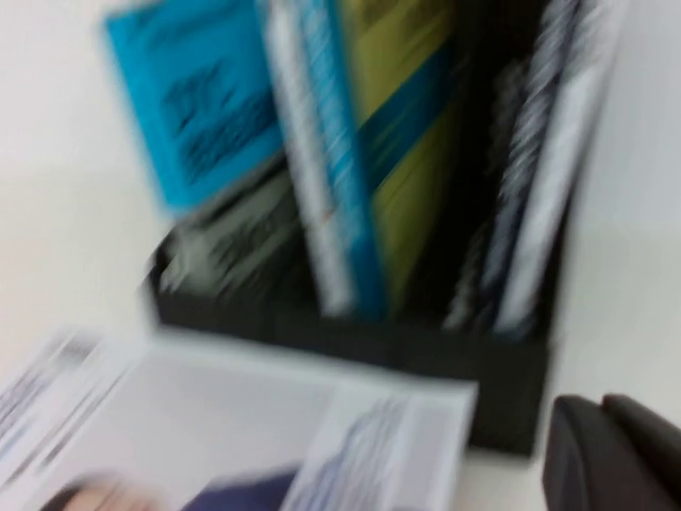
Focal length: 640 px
- Seen from the camera, which is farther off, the stand at (512, 374) or point (320, 208)? Tell me briefly.
- Given the stand at (512, 374) and point (320, 208), the farther one from the lens is point (320, 208).
- Depth reading at point (119, 456)? Round it. Tell me briefly.
- Looking through the camera, point (119, 456) is about 0.36 m away.
- Point (215, 198) is how far from the camera? Round it. Tell me briefly.
- The depth of point (215, 198) is 0.41 m.
- How far does point (259, 279) lie from the point of view of this shot? Round it. Tell me briefly.
- Relative to the camera, point (259, 279) sits at a depth of 0.45 m.
- Camera-to-point (367, 425) range? Round it. Tell me briefly.
- Point (367, 425) lies at roughly 0.36 m from the camera.
- dist point (215, 198) to the stand at (512, 374)? Round it. Tell me briefly.
- The segment joining point (215, 198) and the stand at (512, 374) has a length of 0.21 m.
- How far is point (203, 180) from me, looking through this camera? Round it. Tell me briefly.
- From the lens, point (203, 180) is about 0.40 m away.
- Checking: how far is point (510, 231) from my camera right now? Round it. Tell me briefly.
- The estimated depth of point (510, 231) from the camera is 0.37 m.
